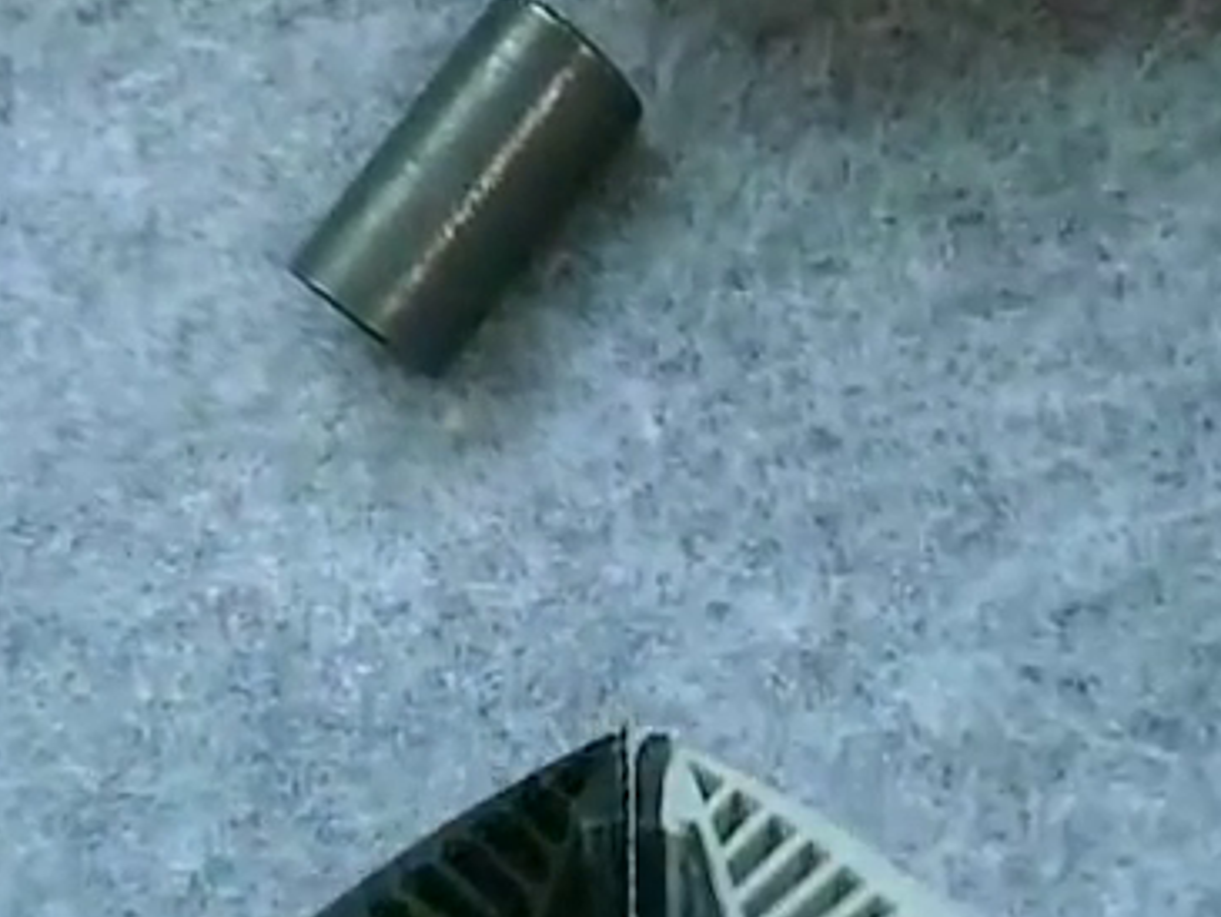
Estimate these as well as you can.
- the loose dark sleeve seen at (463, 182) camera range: 13.9cm
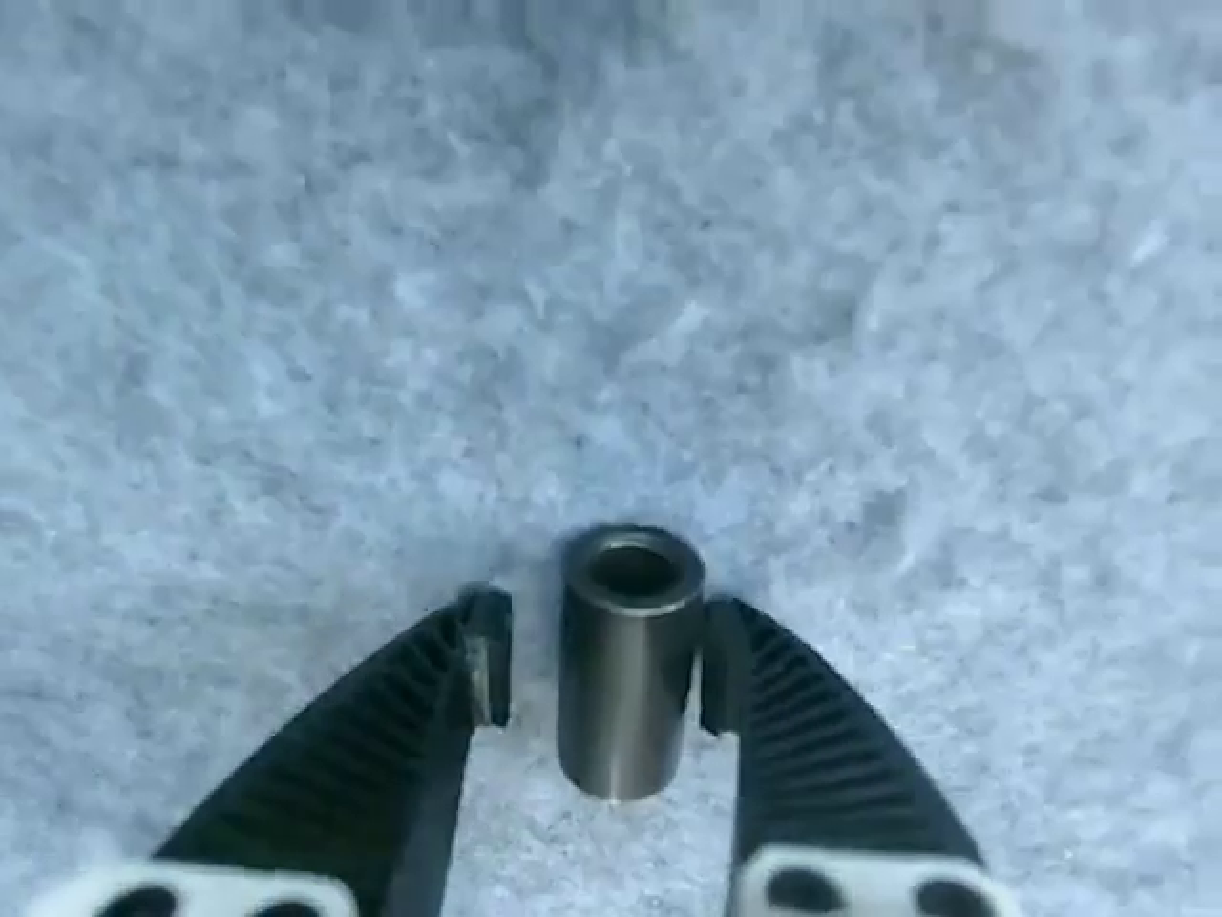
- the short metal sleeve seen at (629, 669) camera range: 10.8cm
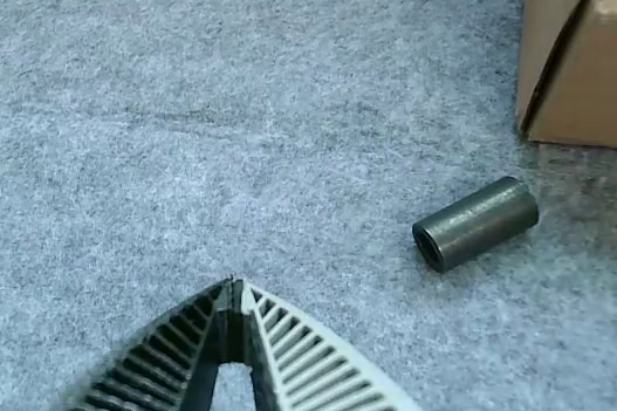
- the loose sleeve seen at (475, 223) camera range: 15.8cm
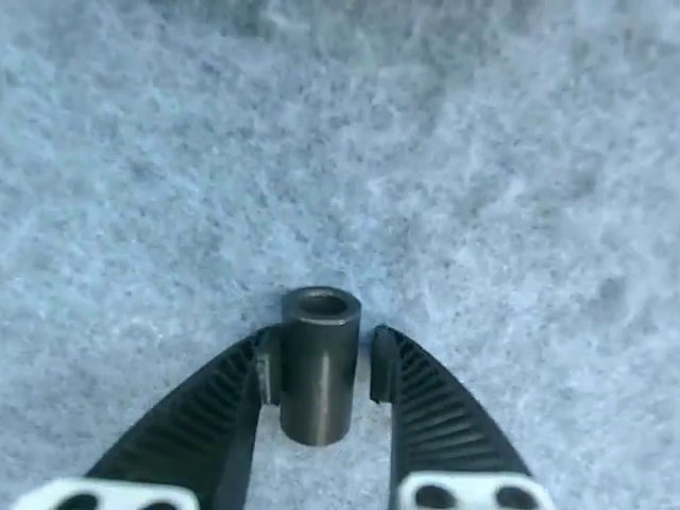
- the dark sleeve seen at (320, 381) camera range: 10.8cm
